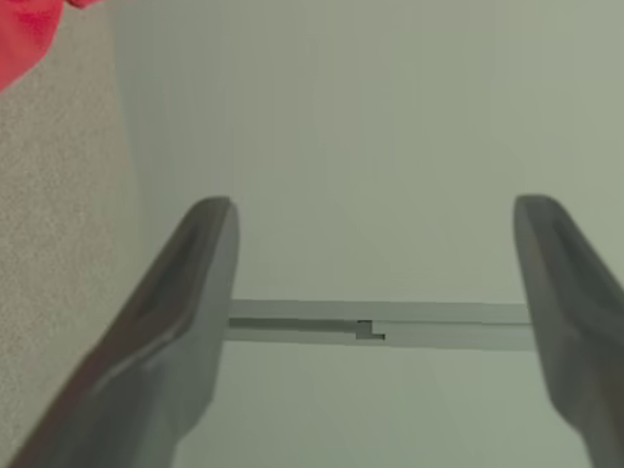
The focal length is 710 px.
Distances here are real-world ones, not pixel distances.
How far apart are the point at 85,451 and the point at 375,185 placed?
649mm

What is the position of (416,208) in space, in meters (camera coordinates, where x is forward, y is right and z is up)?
(0.720, 0.106, 0.024)

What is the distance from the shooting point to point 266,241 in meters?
0.769

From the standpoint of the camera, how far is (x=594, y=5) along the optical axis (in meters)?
0.576

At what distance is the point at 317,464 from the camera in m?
0.962

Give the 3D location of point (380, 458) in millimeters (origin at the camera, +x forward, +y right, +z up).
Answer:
(939, 88, -280)

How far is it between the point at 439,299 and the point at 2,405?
1.841 ft

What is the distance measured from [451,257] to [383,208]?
91mm

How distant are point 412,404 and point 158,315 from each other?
2.725 feet

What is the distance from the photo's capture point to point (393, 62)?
25.00 inches

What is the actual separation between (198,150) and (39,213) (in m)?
0.428

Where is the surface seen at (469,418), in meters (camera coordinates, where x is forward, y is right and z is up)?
(0.882, 0.190, -0.221)

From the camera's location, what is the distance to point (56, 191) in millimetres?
307

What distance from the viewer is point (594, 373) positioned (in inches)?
2.97

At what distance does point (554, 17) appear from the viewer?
0.588 m

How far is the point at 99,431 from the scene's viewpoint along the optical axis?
73 millimetres

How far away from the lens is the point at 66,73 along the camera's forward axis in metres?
0.313
